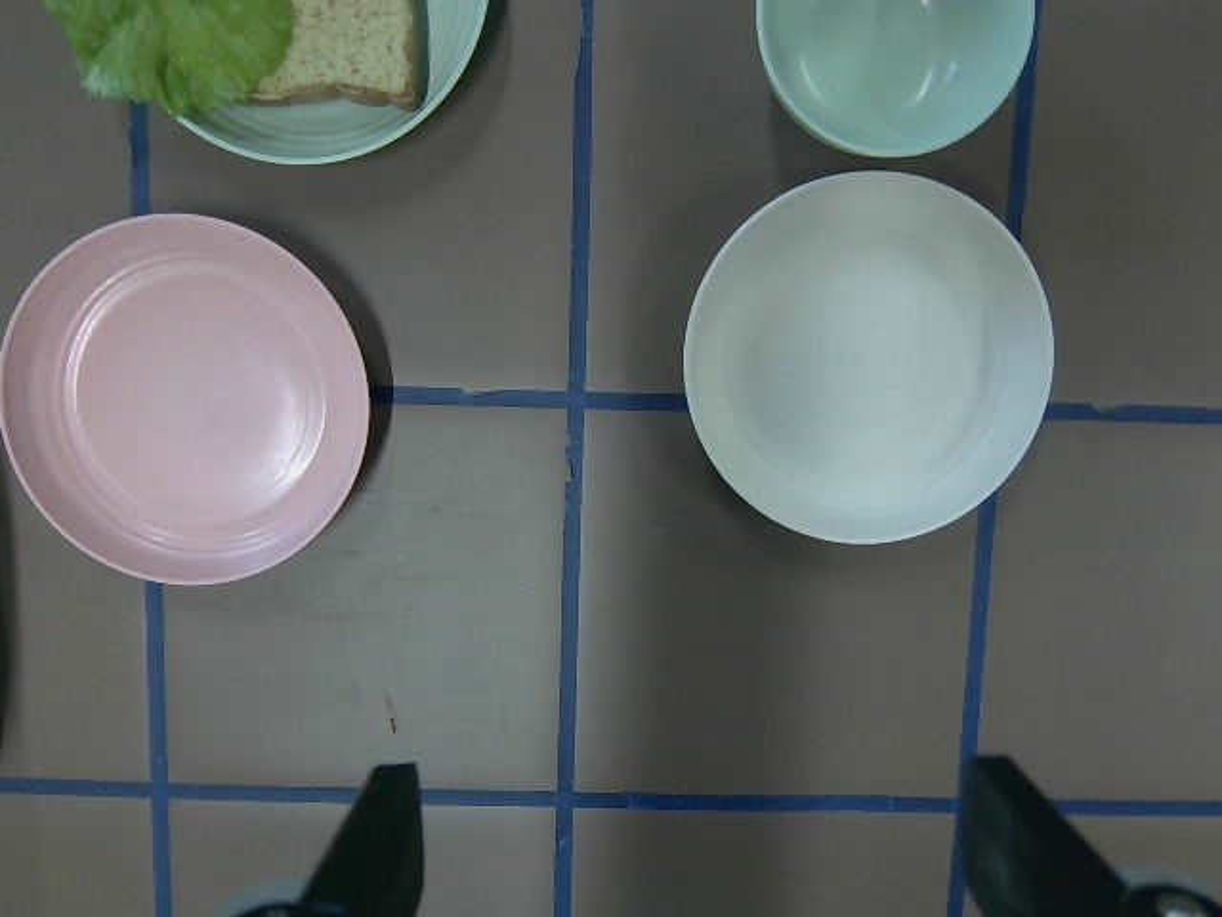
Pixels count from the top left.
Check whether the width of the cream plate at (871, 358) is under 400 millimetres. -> Yes
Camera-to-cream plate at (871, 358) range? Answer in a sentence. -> The depth is 499 millimetres.
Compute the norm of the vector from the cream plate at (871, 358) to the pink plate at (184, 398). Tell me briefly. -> About 388 millimetres apart.
